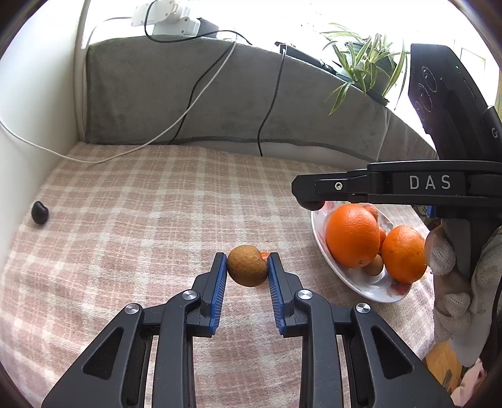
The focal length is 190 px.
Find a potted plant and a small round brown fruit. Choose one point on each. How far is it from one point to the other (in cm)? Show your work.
Potted plant: pixel (364, 63), depth ≈ 19.0 cm
Small round brown fruit: pixel (247, 265), depth ≈ 11.0 cm
Gap across the image ≈ 31.2 cm
Depth gap = 19.0 - 11.0 = 8.0 cm
Distance = √(gap across the image² + depth gap²) = √(31.2² + 8.0²) = 32.2 cm
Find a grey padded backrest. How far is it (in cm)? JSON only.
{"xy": [185, 93], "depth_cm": 26.2}
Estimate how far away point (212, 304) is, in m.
0.073
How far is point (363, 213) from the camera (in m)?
0.178
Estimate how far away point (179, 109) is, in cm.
27.8
